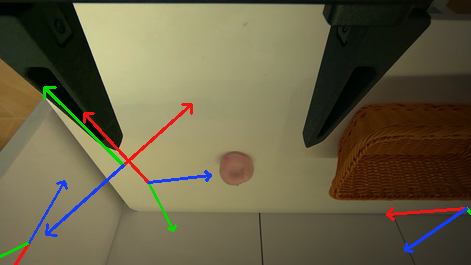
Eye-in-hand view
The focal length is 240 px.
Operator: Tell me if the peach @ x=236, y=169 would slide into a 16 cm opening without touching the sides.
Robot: Yes
